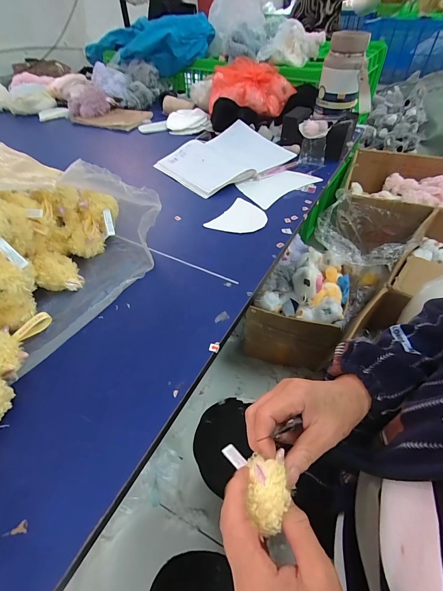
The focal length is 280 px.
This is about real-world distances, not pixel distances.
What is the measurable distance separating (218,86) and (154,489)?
1034 millimetres

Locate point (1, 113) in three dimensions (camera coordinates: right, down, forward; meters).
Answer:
(-0.709, -0.586, 0.906)

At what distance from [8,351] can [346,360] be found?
36.0cm

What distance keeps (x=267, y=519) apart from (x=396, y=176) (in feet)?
5.116

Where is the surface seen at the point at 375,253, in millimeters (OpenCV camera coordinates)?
(446, -123, 815)

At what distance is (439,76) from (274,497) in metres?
2.470

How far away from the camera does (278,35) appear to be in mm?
852

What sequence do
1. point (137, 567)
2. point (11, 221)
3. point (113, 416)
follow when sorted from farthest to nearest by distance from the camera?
point (137, 567) > point (11, 221) > point (113, 416)

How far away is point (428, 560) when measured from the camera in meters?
0.179

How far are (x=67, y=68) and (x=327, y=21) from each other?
5.907 feet

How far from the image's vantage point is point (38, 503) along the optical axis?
9.03 inches

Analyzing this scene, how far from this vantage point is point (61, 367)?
0.307m

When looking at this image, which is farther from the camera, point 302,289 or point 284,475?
point 302,289

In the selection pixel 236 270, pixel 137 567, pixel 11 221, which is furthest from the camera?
pixel 137 567

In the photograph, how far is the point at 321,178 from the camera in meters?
0.610

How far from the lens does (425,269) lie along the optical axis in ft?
2.452

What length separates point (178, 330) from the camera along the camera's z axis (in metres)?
0.347

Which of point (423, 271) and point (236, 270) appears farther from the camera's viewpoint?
point (423, 271)

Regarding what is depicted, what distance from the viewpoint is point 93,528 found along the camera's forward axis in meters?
0.219

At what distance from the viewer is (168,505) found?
666 mm

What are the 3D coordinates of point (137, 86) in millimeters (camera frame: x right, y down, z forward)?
(-265, -661, 892)

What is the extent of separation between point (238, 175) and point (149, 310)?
1.195ft

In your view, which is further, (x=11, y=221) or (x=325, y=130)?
(x=325, y=130)
